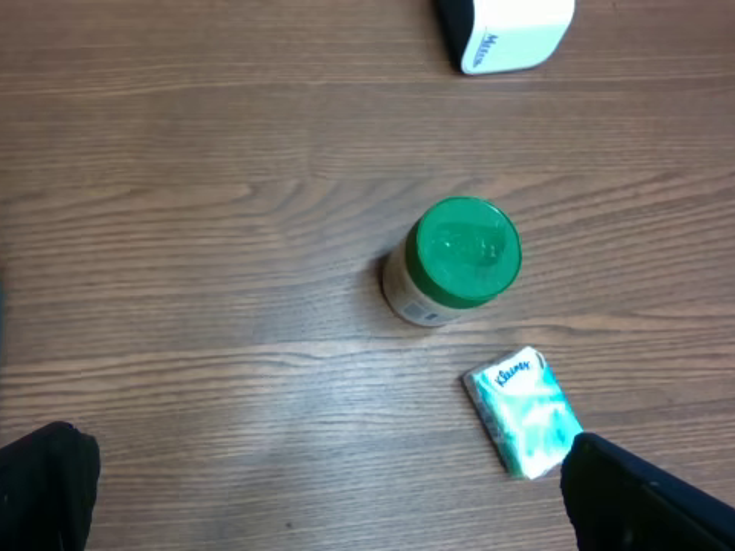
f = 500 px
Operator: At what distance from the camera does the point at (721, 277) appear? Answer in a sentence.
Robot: Relative to the camera, the point at (721, 277) sits at a depth of 43.3 cm.
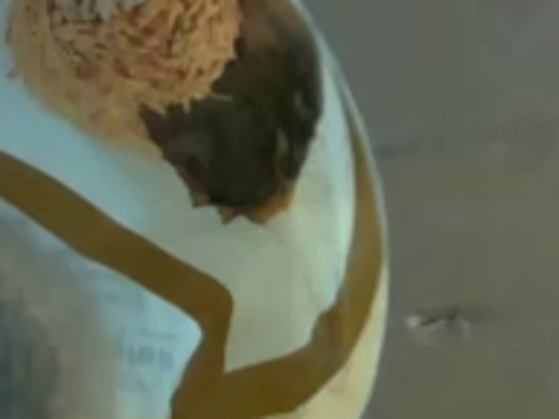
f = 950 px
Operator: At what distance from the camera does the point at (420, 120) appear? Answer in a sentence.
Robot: Relative to the camera, the point at (420, 120) sits at a depth of 23.1 cm.
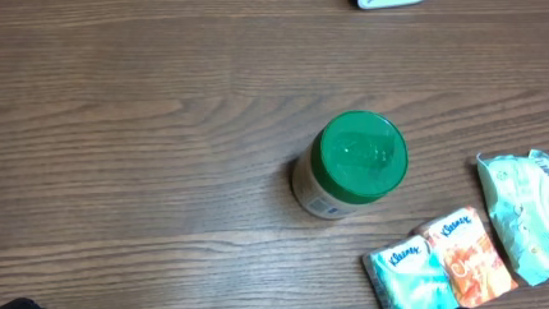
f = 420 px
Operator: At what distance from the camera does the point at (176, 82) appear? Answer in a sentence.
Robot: Relative to the camera, the point at (176, 82) sits at a depth of 38.0 cm.
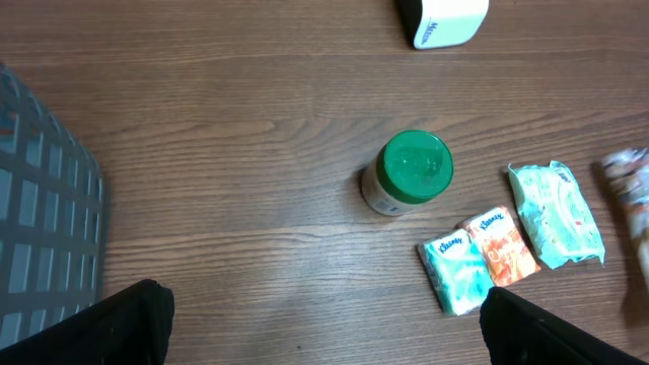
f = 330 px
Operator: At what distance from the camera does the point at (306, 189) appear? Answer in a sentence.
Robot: Relative to the camera, the point at (306, 189) sits at a depth of 35.9 cm.
